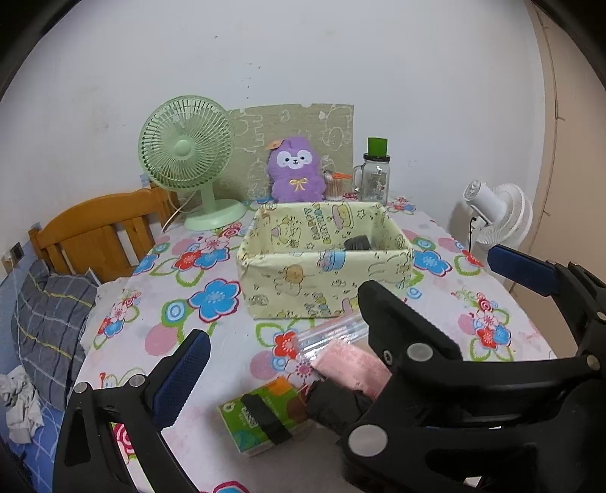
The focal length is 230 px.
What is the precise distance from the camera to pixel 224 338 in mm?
268

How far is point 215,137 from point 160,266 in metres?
0.281

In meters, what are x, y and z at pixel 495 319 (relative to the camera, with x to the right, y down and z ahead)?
(0.283, 0.082, 0.255)

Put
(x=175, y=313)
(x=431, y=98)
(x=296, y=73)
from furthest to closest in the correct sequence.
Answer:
1. (x=431, y=98)
2. (x=296, y=73)
3. (x=175, y=313)

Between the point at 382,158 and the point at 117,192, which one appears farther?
the point at 117,192

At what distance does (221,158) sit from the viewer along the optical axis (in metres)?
0.430

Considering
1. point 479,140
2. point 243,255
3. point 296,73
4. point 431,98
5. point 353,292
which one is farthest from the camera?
point 479,140

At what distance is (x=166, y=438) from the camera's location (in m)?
0.153

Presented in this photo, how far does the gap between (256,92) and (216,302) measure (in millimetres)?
562

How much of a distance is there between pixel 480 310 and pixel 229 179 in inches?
27.26

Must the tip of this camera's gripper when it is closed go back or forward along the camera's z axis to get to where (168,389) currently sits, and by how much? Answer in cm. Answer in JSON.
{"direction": "back", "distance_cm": 6.3}

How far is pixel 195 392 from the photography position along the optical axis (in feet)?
0.672

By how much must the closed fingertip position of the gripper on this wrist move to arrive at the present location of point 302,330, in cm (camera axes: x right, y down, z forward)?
(-0.4, 4.4, 14.6)

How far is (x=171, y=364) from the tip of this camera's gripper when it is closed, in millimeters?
76

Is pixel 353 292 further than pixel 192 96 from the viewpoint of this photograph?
No

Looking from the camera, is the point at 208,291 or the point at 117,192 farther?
the point at 117,192

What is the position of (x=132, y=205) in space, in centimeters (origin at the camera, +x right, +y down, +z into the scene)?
(-56.3, -19.3, 58.8)

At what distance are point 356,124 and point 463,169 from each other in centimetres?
46.3

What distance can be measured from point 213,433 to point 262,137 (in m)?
0.669

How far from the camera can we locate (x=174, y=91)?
1.481 feet

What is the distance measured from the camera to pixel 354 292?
26.1 cm

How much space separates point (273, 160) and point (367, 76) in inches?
15.35

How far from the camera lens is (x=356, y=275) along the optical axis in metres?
0.245

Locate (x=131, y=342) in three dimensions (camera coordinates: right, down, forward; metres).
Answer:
(-0.248, 0.111, 0.251)

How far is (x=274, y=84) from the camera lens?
0.499 metres

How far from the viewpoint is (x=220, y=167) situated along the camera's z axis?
1.461ft

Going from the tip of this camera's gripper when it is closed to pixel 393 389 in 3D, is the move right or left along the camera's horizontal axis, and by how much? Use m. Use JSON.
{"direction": "right", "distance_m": 0.022}
